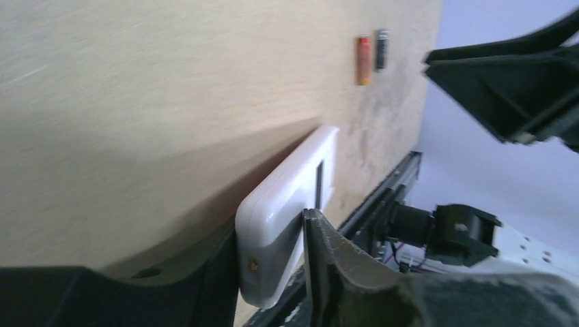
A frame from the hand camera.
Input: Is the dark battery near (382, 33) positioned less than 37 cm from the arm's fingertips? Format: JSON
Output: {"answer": true}
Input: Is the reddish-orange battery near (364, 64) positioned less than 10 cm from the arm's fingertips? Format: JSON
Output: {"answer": false}
